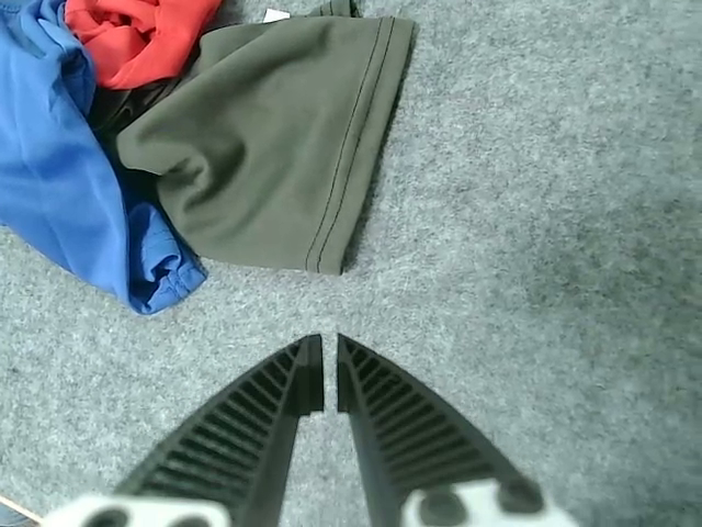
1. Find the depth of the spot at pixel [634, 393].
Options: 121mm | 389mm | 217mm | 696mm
217mm
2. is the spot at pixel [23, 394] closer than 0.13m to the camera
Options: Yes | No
No
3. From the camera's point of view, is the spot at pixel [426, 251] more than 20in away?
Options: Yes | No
No
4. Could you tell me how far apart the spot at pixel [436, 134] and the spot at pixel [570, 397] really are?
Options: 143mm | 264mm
143mm
